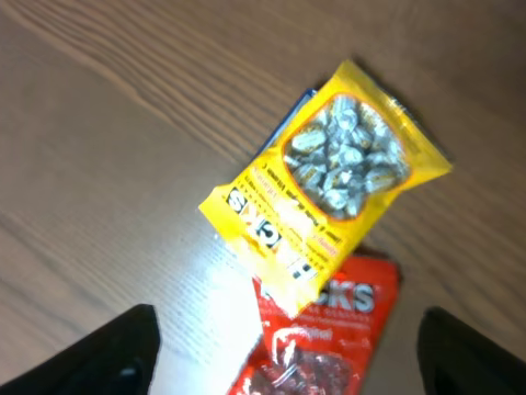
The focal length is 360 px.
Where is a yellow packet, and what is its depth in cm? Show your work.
Position in the image: (352, 154)
Edge pixels: (244, 263), (404, 108)
Span in the image = √((404 − 244)² + (263 − 108)²) = 223 px
True span ≈ 16.8 cm
Distance = focal length × true span ÷ span in the image = 360 × 16.8 ÷ 223 = 27.1 cm
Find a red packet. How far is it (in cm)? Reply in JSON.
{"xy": [310, 356], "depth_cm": 26.8}
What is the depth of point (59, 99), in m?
0.34
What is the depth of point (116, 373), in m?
0.07
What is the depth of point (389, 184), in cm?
25.5
